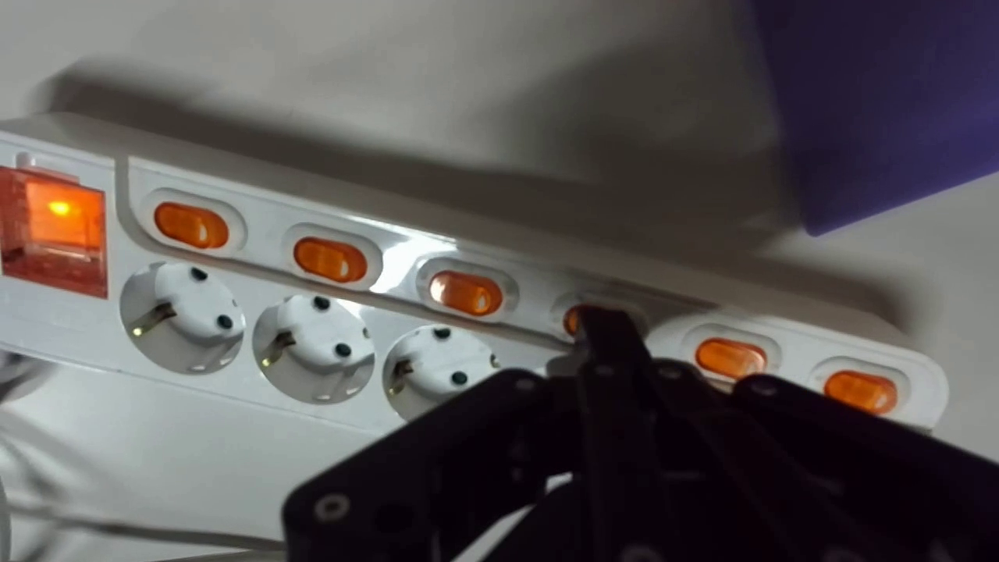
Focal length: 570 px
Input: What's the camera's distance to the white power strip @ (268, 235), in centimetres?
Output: 17.1 centimetres
